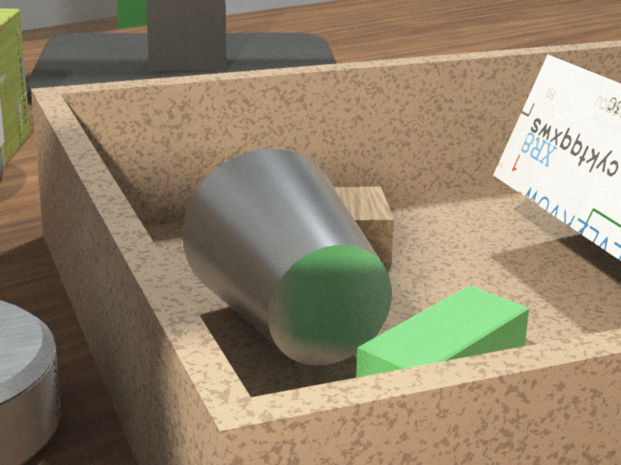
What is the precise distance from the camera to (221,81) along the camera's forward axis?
54.0 centimetres

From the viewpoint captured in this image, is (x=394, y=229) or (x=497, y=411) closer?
(x=497, y=411)

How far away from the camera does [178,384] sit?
300mm

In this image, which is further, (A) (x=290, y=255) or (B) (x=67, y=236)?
(B) (x=67, y=236)

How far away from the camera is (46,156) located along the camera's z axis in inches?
19.64

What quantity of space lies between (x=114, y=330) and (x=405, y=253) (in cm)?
18.5

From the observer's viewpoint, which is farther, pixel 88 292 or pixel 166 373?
pixel 88 292

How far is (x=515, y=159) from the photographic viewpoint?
1.701 ft

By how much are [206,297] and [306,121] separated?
124mm

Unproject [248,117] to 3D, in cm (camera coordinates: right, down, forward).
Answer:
(-3.1, -5.7, 55.2)

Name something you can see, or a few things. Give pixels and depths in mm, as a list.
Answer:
- cup (287, 256): 396 mm

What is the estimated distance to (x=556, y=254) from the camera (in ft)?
1.753

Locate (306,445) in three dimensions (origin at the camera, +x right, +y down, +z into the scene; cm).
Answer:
(-0.1, 5.3, 27.5)

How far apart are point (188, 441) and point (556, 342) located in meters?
0.104

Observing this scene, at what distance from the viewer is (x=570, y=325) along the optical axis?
46.9 centimetres

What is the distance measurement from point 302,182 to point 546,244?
0.537 feet

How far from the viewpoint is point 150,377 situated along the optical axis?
0.337m

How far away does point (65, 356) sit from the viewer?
0.442 m
